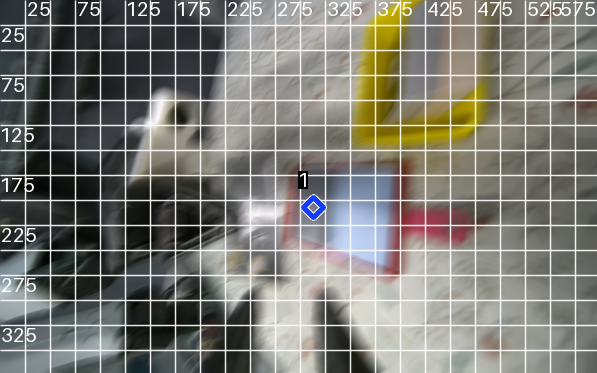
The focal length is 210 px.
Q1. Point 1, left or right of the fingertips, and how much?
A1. Right: 0.029m

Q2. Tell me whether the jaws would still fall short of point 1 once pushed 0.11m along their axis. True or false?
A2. True

